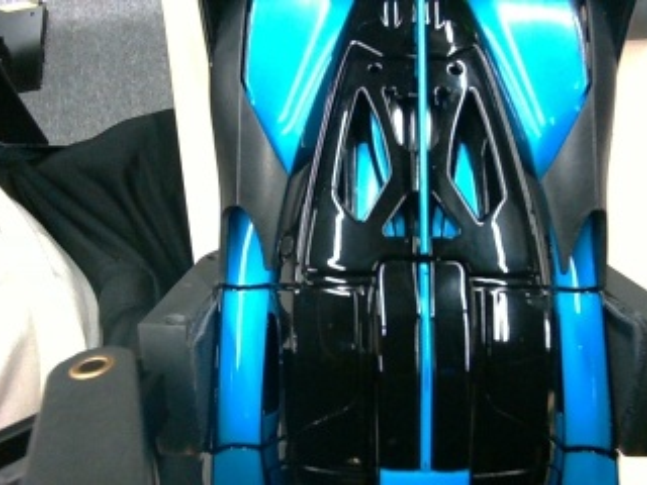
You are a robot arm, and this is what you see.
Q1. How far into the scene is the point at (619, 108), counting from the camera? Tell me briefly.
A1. The point at (619, 108) has a depth from the camera of 0.265 m.

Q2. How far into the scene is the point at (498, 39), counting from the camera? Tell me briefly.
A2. The point at (498, 39) has a depth from the camera of 0.063 m.

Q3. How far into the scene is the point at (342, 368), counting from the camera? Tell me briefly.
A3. The point at (342, 368) has a depth from the camera of 0.060 m.

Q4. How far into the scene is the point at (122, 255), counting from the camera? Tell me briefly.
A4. The point at (122, 255) has a depth from the camera of 0.305 m.

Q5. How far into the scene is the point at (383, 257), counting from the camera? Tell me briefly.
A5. The point at (383, 257) has a depth from the camera of 0.061 m.

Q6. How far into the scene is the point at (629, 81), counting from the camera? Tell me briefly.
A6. The point at (629, 81) has a depth from the camera of 0.273 m.

